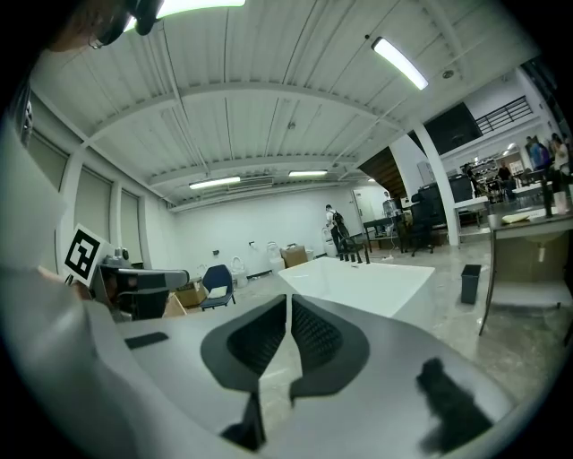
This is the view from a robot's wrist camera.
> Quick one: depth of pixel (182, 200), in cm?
370.3
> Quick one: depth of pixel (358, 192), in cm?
542.6
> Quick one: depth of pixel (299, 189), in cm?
472.5
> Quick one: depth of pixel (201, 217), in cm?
387.2
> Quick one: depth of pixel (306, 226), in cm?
486.5
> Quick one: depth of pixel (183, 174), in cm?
238.0
